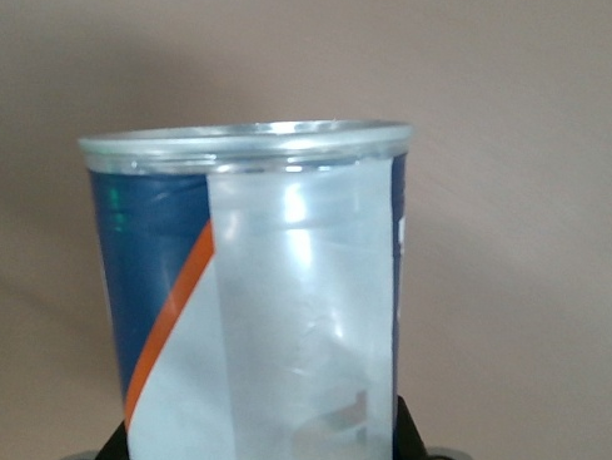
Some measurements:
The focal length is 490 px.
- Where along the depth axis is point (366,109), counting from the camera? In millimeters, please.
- 295 millimeters
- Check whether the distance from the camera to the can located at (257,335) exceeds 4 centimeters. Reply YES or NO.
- YES
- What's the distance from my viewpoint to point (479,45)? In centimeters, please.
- 28.9 centimeters
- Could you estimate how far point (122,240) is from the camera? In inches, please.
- 3.6 inches
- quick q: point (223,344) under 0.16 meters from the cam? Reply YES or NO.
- YES
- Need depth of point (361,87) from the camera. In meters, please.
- 0.291 meters
